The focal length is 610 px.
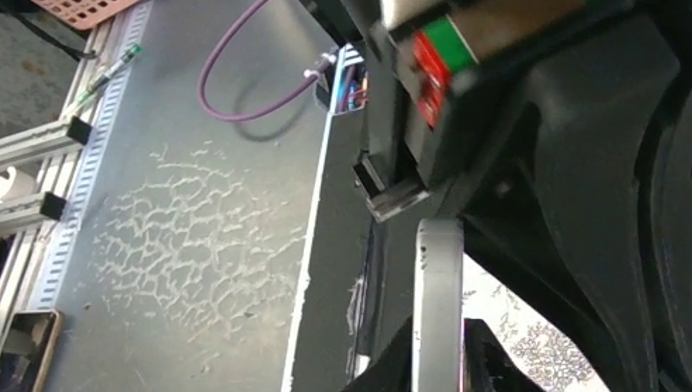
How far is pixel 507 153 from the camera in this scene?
0.110 metres

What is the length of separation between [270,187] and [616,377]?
48.7cm

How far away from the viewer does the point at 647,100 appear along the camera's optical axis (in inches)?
3.45

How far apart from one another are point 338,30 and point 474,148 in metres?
0.408

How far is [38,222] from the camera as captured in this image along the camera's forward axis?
813 mm

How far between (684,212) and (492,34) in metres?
0.068

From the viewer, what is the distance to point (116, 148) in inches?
31.43

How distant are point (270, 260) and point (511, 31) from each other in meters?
0.499

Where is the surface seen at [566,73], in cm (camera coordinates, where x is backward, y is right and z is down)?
(-8.3, 3.1, -1.7)

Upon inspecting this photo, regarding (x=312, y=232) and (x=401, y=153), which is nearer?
(x=401, y=153)

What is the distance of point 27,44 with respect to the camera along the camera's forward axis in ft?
7.523

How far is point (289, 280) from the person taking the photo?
0.546m

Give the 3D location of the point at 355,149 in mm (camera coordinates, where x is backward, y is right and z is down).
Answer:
(-574, 10, -42)

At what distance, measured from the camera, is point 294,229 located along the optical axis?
1.868 feet

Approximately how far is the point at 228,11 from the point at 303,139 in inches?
10.53

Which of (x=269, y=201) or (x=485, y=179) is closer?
(x=485, y=179)

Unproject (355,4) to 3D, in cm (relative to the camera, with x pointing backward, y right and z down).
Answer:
(-13.5, 0.3, -4.0)

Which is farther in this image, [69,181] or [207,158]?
[69,181]

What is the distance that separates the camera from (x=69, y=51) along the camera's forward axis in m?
2.372

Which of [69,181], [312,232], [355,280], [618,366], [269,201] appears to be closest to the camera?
[618,366]

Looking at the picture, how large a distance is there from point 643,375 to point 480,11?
108mm

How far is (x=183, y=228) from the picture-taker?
65.9 cm

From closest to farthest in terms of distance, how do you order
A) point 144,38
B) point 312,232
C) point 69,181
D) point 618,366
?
point 618,366, point 312,232, point 69,181, point 144,38
